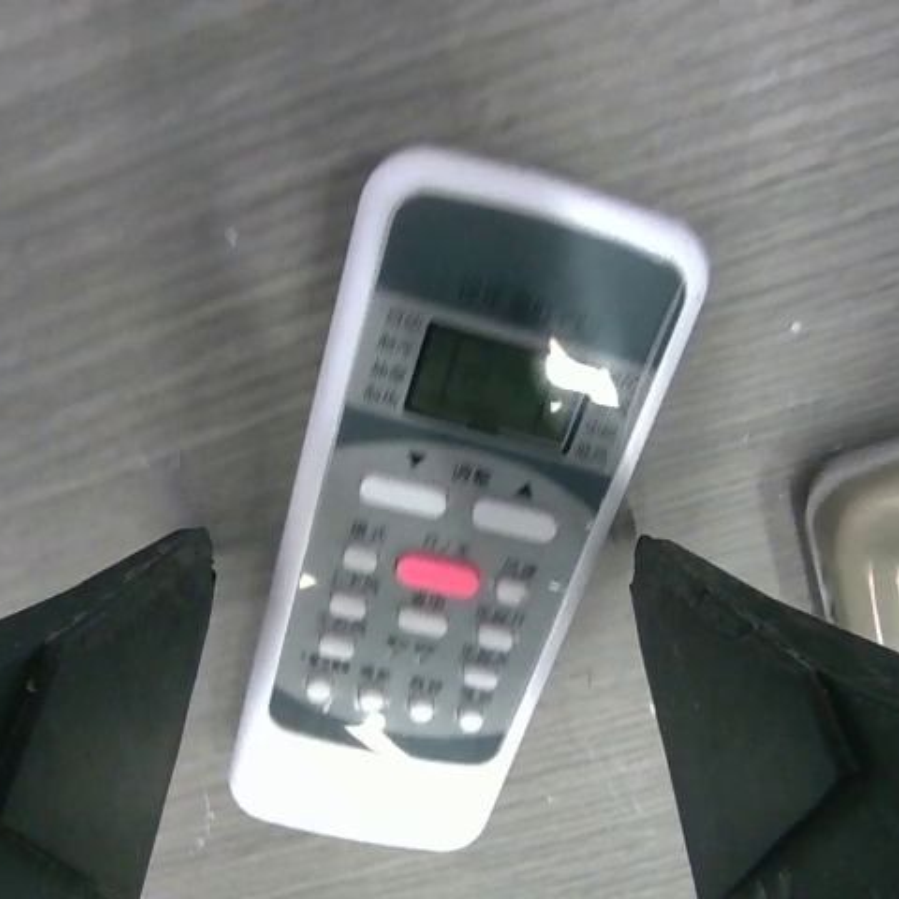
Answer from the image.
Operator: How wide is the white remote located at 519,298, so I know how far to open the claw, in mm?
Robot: 52
